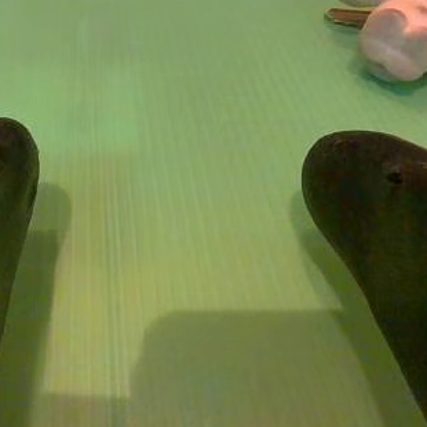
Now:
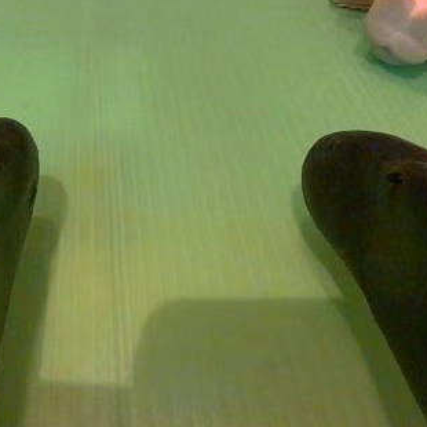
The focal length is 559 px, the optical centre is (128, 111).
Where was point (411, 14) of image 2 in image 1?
[404, 32]
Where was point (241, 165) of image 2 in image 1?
[236, 184]
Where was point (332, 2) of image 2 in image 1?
[326, 17]
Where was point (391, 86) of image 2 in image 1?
[385, 102]
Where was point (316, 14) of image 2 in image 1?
[310, 30]
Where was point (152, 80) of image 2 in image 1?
[147, 97]
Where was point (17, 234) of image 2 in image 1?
on the gripper
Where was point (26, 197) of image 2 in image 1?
on the gripper
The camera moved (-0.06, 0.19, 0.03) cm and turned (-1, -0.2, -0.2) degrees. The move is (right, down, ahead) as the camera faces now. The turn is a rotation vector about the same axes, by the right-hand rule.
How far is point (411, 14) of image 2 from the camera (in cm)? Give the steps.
Match in image 1: (404, 32)
Lens distortion: small
With the camera's turn undone = (404, 32) rotated by (1, 0.2, 0.2) degrees = (407, 23)
Parallax in y = 23 − 14 = 9 px, too small to triangulate
Depth ≈ 13.5 cm
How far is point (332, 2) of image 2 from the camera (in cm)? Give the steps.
Match in image 1: (326, 17)
Lens distortion: small
With the camera's turn undone = (326, 17) rotated by (1, 0.2, 0.2) degrees = (329, 8)
Parallax in y = 8 − 2 = 6 px, too small to triangulate
Depth ≈ 17.7 cm
